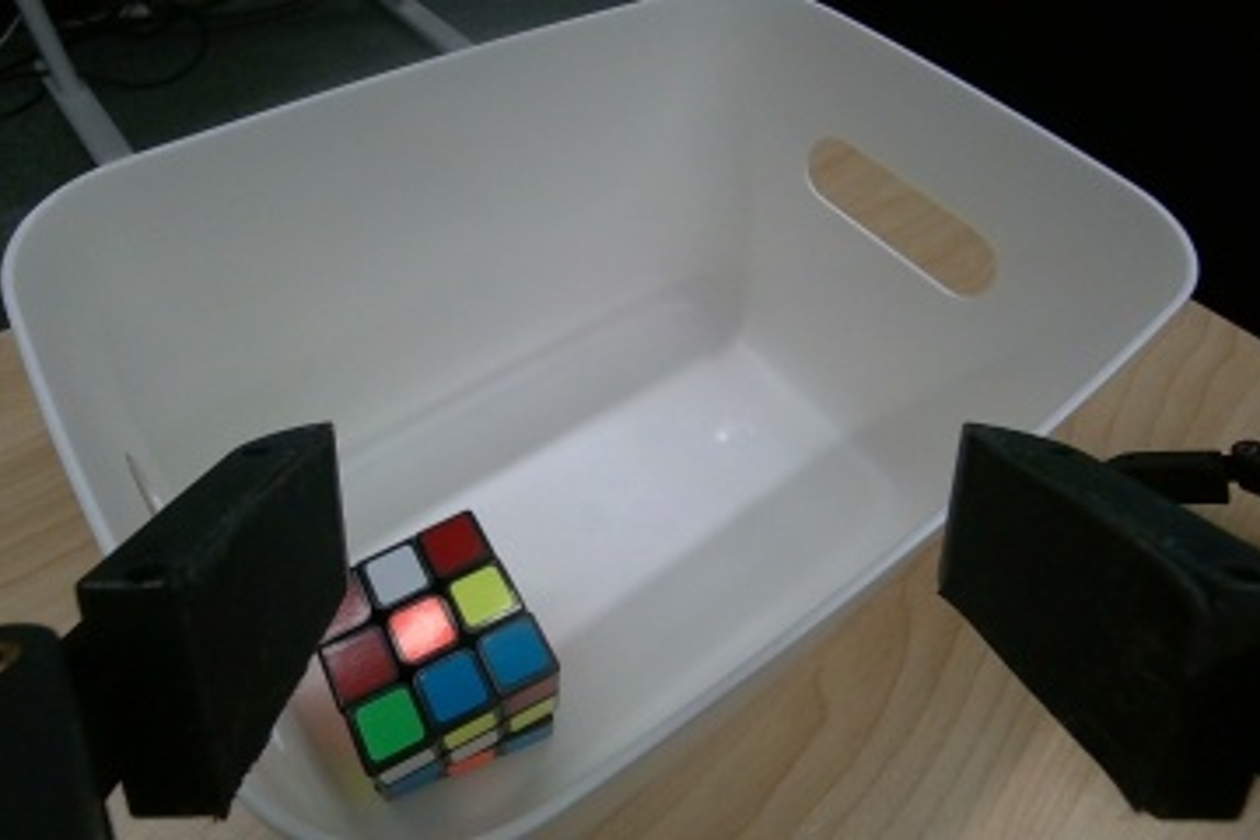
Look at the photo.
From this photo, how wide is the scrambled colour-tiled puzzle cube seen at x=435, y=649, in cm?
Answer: 5.5 cm
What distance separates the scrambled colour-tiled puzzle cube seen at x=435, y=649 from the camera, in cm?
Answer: 20.6 cm
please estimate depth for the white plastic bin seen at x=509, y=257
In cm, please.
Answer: 29.2 cm
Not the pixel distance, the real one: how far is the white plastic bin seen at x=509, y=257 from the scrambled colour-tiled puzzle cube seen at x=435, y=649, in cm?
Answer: 15.2 cm
